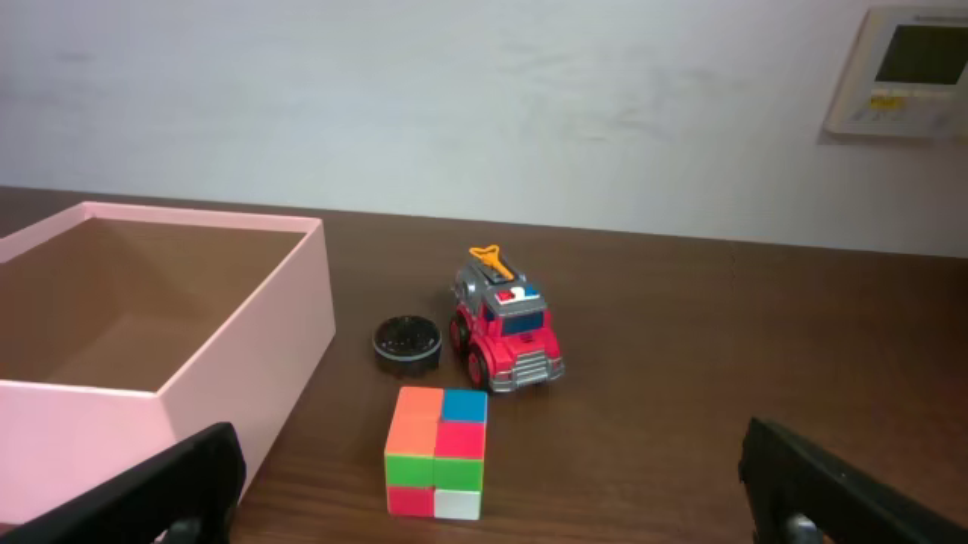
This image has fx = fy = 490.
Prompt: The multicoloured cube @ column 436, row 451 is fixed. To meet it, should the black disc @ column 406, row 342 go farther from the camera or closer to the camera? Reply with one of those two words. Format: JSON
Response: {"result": "closer"}

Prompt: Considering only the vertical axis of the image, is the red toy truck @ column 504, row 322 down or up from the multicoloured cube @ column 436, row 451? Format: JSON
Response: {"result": "up"}

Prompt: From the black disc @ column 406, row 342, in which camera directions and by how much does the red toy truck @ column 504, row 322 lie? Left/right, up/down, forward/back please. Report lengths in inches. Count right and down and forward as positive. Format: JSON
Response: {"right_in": 2.9, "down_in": -0.7, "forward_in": -1.4}

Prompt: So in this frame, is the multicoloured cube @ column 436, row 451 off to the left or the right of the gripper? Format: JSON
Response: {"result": "left"}

